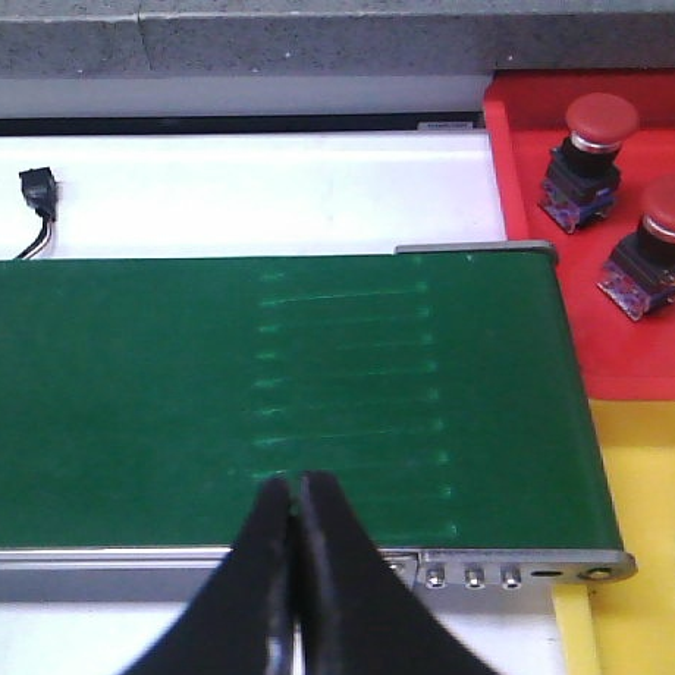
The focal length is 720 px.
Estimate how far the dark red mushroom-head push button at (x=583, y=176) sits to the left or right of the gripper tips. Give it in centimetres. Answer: 16.1 centimetres right
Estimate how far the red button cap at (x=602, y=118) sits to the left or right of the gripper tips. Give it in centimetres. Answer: 16.1 centimetres right
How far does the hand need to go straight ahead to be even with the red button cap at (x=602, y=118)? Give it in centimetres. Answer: approx. 31.1 centimetres
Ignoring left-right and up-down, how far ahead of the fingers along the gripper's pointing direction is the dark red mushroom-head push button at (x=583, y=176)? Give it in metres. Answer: approx. 0.326 metres
